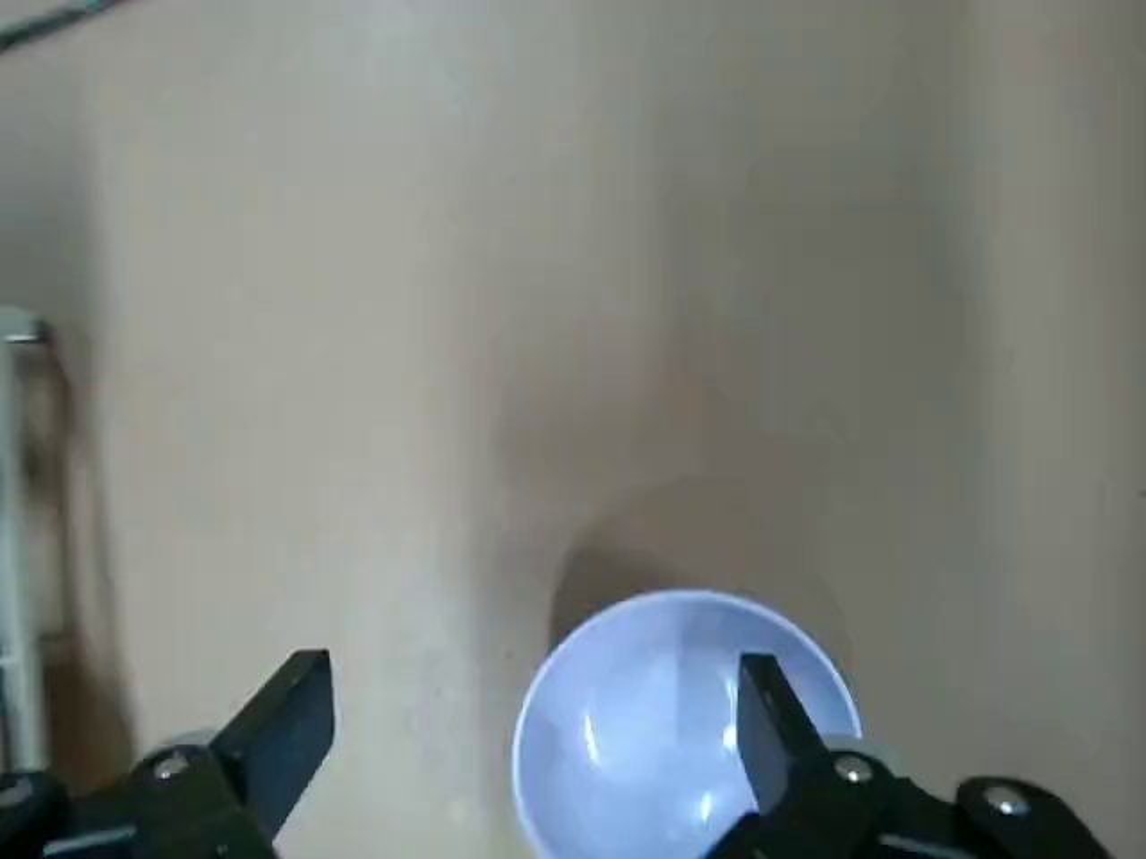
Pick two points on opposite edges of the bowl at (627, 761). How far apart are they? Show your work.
Actual size ≈ 13.6 cm
Edges: (521, 825), (799, 629)
Size in the image = √((799 - 521)² + (825 - 629)²) = 340 px
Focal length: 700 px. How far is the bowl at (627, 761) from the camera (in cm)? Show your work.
Depth = focal length · actual size / size in the image = 700 · 13.6 / 340 = 28.0 cm
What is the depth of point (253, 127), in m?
0.307
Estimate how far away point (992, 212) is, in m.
0.309
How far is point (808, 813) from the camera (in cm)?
8.4
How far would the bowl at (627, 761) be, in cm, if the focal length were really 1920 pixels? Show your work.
Depth = focal length · actual size / size in the image = 1920 · 13.6 / 340 = 76.8 cm
